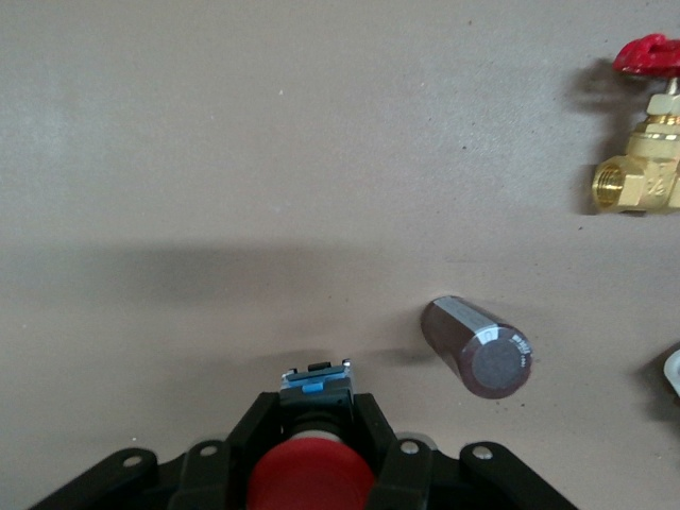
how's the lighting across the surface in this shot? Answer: it's fairly dim and uneven, with soft shadows falling across the grey surface.
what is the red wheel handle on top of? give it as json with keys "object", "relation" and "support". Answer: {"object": "red wheel handle", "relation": "on top of", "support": "brass valve"}
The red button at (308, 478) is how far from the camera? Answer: It's 10.2 cm away.
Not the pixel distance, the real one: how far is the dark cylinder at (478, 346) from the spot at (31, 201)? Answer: approx 22.1 cm
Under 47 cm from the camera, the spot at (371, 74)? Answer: Yes.
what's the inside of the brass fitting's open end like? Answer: it has ridged screw threads running around the inside.
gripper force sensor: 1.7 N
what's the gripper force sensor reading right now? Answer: the gripper force sensor reads 1.7 N.
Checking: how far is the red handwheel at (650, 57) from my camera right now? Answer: 16.8 cm or so.
